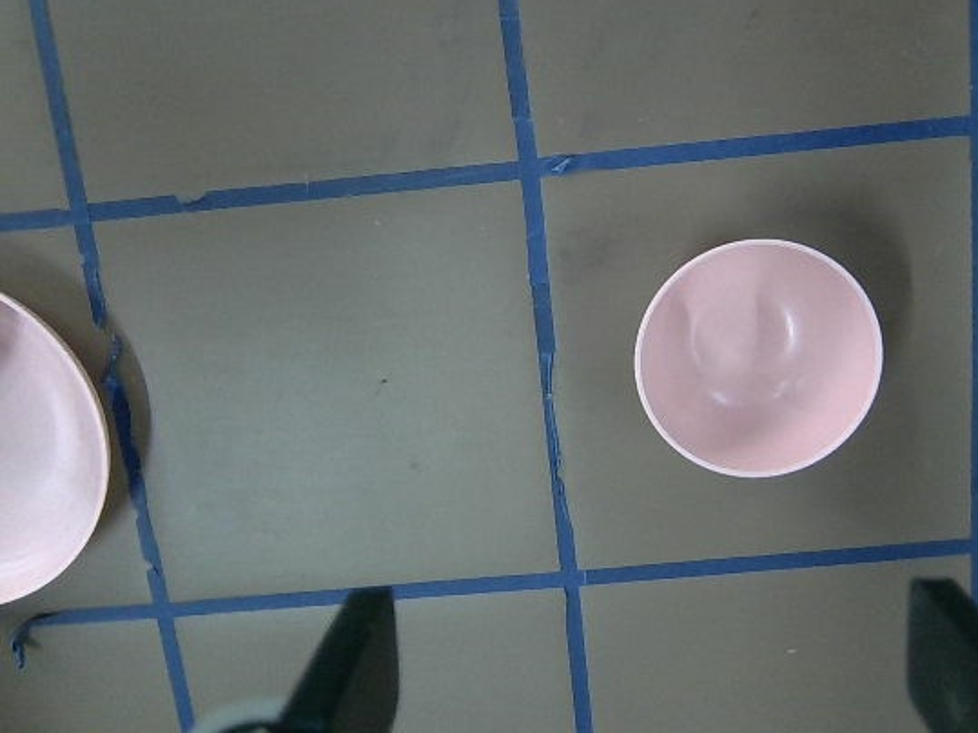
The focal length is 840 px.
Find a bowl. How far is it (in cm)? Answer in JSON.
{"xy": [759, 338], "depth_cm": 45.2}
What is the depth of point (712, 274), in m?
0.439
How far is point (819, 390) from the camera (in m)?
0.438
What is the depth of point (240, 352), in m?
0.462
